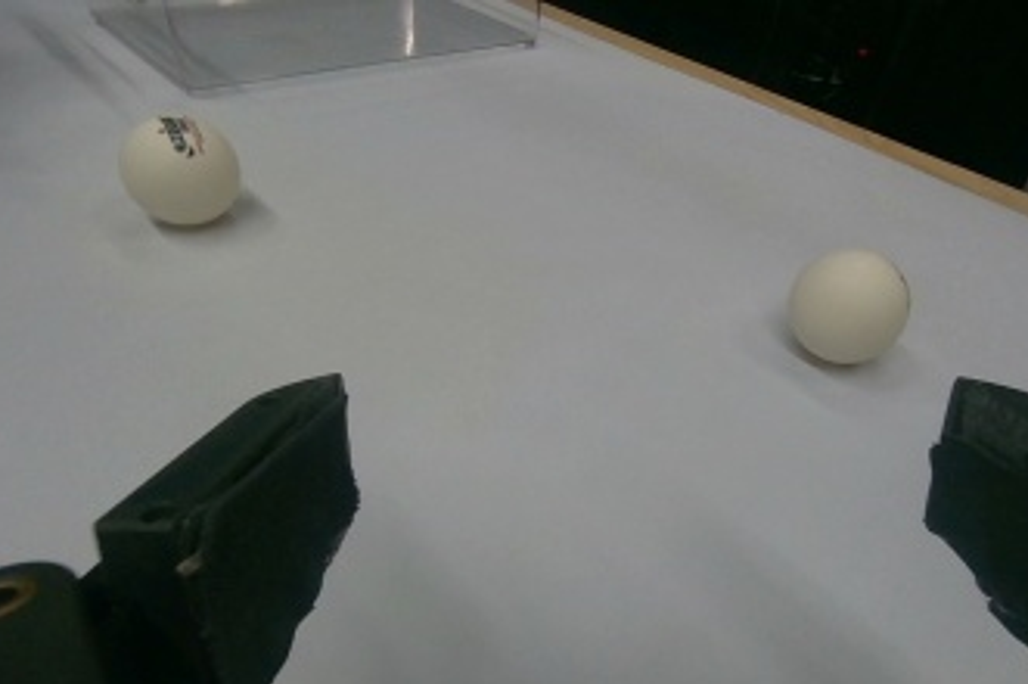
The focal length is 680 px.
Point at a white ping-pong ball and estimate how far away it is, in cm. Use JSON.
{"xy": [181, 172], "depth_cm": 23.7}
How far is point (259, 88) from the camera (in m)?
0.37
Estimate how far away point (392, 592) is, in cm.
15.5
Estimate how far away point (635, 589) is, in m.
0.16
